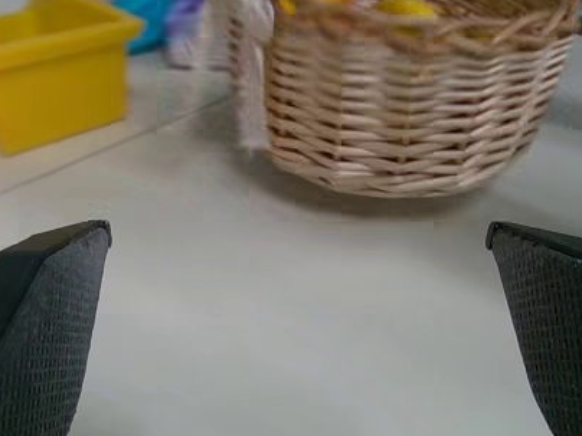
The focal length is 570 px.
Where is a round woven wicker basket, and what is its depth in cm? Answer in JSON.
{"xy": [388, 105], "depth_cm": 26.9}
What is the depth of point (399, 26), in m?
0.247
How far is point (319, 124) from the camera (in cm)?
28.6
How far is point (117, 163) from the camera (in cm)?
37.7
